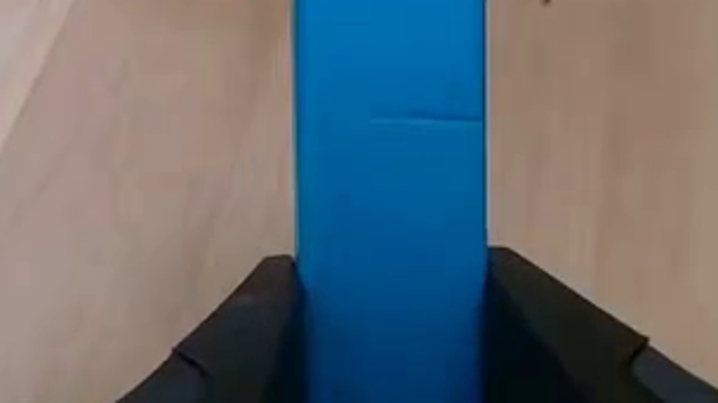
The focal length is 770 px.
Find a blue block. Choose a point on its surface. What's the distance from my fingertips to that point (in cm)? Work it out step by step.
Where the fingertips would meet: pixel (371, 303), depth ≈ 11.0 cm
Blue block: pixel (391, 12), depth ≈ 9.6 cm
Forward = object depth − fingertip depth = 9.6 − 11.0 = -1.4 cm
Right of the fingertips ≈ 0.1 cm
Down from the fingertips ≈ -3.9 cm
Distance = √(forward² + right² + down²) = √((-1.4)² + 0.1² + (-3.9)²) = 4.1 cm
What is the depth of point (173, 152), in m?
0.17
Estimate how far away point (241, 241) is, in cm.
16.6
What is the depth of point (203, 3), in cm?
18.3
